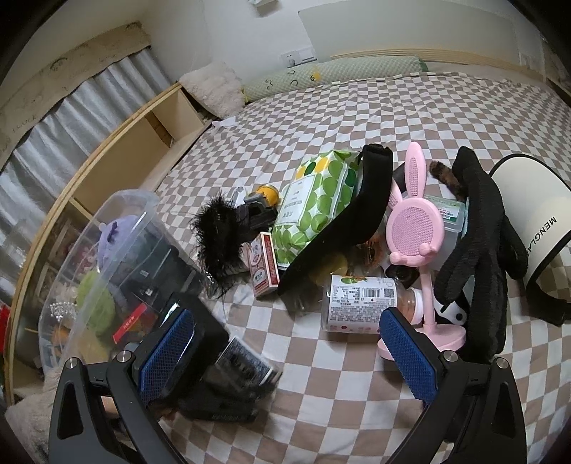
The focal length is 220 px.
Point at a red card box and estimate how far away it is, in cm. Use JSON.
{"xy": [264, 266], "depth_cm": 32.5}
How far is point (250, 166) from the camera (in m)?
0.584
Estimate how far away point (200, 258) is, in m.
0.393
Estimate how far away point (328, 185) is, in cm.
26.4
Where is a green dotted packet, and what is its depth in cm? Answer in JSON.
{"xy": [314, 200], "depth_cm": 26.3}
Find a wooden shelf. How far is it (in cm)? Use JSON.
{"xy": [143, 143], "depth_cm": 84.3}
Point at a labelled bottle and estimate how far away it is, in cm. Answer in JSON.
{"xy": [360, 303], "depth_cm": 20.8}
